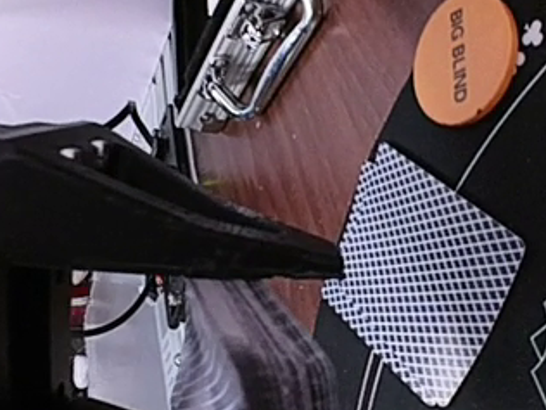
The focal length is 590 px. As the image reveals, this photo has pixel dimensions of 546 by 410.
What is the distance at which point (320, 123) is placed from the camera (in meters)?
0.284

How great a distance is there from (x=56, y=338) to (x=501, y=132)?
0.478ft

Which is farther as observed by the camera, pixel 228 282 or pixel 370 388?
pixel 370 388

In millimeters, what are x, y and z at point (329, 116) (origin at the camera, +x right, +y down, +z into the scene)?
(27, -42, 278)

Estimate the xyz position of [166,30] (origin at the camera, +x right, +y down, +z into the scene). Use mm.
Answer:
(-115, -187, 606)

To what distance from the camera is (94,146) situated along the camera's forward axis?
0.451ft

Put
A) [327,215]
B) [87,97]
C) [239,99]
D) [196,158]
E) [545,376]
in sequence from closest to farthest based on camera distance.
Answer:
[545,376], [327,215], [239,99], [196,158], [87,97]

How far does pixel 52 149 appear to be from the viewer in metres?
0.104

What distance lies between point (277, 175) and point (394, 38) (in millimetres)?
114

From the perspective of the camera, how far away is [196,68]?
366 mm

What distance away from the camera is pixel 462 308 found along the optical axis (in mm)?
177

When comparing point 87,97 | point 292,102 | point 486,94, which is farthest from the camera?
point 87,97

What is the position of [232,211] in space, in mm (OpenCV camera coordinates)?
(-9, 2, 134)

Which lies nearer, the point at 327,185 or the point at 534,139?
the point at 534,139

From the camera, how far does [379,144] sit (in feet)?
0.760

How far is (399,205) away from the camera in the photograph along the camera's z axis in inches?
8.37

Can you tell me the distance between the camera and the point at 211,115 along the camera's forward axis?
0.395 meters

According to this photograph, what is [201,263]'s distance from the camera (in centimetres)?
11.1

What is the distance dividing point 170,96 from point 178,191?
1.430 ft

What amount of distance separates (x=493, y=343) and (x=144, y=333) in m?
0.432

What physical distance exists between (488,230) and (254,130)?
0.211m

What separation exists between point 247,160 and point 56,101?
0.373 m
